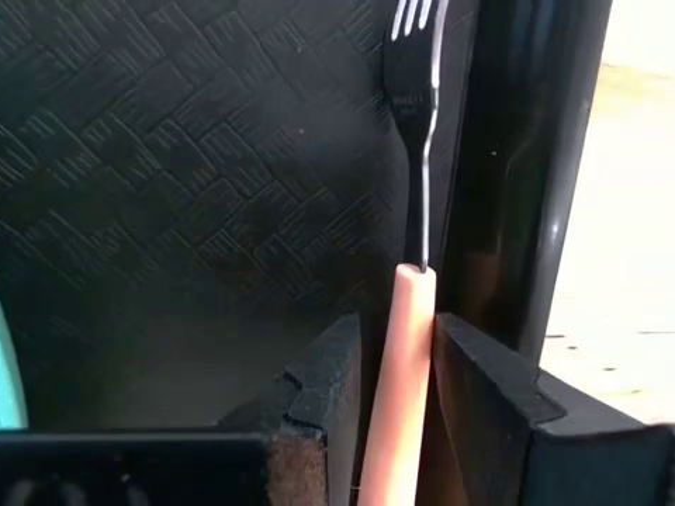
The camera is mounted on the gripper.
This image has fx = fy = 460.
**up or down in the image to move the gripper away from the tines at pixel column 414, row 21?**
down

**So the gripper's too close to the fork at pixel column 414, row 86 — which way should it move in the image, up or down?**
down

